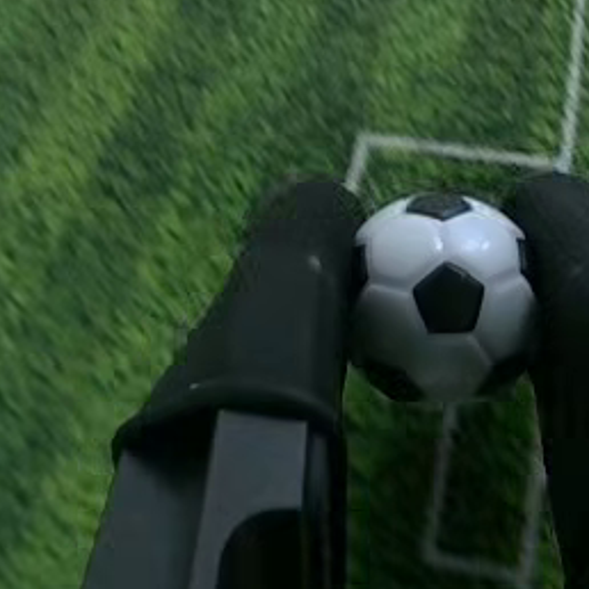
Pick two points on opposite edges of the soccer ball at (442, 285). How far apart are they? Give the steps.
Physical size ≈ 2.0 cm
Edges: (442, 195), (442, 400)
Size in the image = 400 - 195 = 205 px
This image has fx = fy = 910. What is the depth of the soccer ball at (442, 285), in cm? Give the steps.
Depth = focal length * physical size / size in the image = 910 * 2.0 / 205 = 8.9 cm
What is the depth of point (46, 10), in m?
0.165
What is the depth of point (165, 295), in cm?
12.5
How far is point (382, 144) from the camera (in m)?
0.138
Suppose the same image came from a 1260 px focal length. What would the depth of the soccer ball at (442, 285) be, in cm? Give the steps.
Depth = focal length * physical size / size in the image = 1260 * 2.0 / 205 = 12.3 cm
